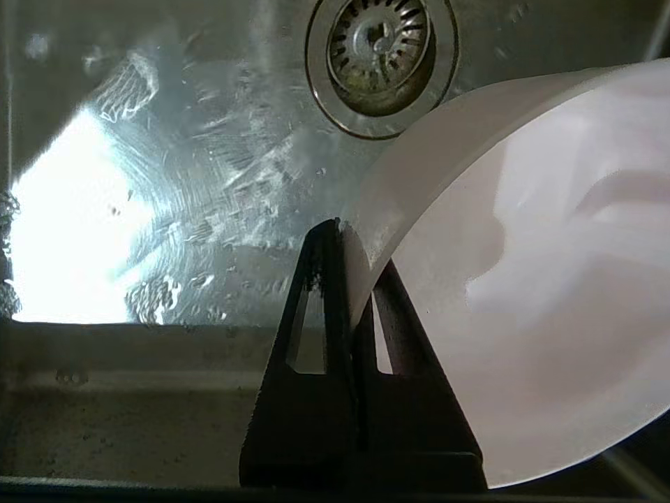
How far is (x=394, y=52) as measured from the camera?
1.114 ft

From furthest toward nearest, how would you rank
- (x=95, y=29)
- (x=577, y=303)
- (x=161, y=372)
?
(x=161, y=372) → (x=95, y=29) → (x=577, y=303)

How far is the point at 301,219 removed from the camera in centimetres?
35.1

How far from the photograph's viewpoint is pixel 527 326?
19.5cm

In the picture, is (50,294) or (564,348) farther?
(50,294)

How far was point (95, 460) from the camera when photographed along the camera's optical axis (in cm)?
27.7

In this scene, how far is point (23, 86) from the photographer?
255 mm

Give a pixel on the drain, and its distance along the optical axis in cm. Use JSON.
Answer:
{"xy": [380, 59], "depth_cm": 33.7}

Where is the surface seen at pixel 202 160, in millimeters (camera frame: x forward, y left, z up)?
(311, 93, 64)

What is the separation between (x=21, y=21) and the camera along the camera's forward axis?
24.4 centimetres

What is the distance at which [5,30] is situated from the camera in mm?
240

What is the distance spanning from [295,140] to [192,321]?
6.22 inches

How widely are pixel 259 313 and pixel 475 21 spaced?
27.4cm

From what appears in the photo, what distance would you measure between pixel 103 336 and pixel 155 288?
0.053 metres

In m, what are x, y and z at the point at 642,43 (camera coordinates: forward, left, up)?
(0.396, -0.251, 0.170)

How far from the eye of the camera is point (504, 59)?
0.363 metres

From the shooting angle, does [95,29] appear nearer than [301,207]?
Yes

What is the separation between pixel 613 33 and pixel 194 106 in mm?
337
